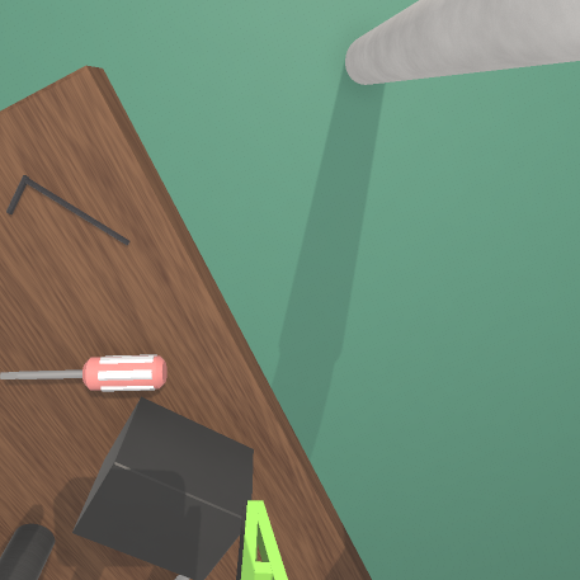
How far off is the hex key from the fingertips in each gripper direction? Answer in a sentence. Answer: Move the gripper 6.1 centimetres left, 5.4 centimetres up and 14.8 centimetres forward.
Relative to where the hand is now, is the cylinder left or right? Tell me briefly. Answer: left
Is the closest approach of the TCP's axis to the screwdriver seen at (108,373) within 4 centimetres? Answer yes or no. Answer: No
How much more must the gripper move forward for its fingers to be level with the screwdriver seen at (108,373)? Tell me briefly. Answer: 13.4 centimetres from the fingertips.
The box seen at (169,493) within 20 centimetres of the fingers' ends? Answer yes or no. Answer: Yes
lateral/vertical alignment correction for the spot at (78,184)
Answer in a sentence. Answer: Jog 5.2 centimetres left and 6.3 centimetres up.
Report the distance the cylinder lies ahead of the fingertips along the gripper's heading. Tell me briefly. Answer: Approx. 11.5 centimetres.
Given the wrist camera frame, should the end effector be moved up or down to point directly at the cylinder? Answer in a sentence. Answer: Go down.
